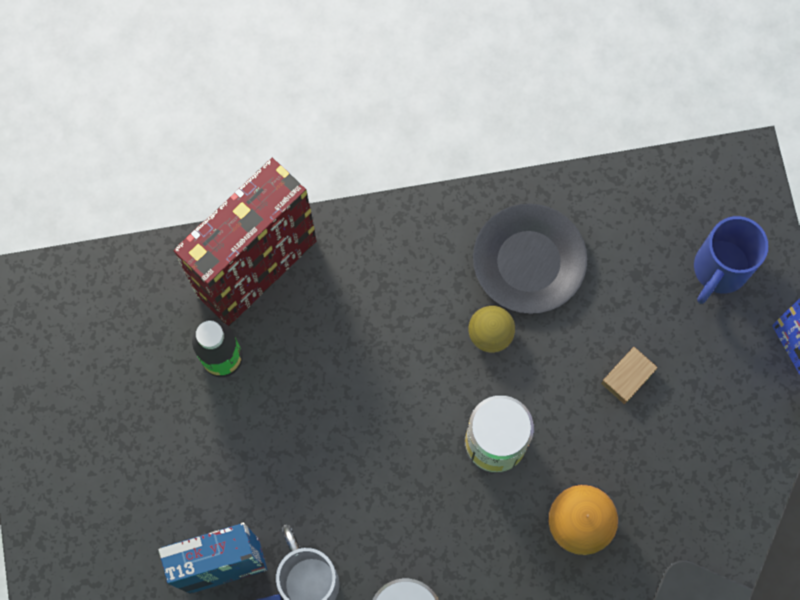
the mug at (734, 252) range from camera:
6.1 ft
depth margin pixel (683, 70) over the can at (499, 433):
3.3 ft
farther from lens, the ball at (491, 329) or pixel (198, 212):
Pixel (198, 212)
distance from camera to the block at (629, 375):
6.0 ft
depth of pixel (799, 441):
6.0 ft
pixel (576, 147) depth estimate:
8.8 ft
real distance the mug at (734, 252) to the can at (499, 433):
1.3 ft
3D distance between the ball at (491, 329) and pixel (683, 70):
3.6 ft
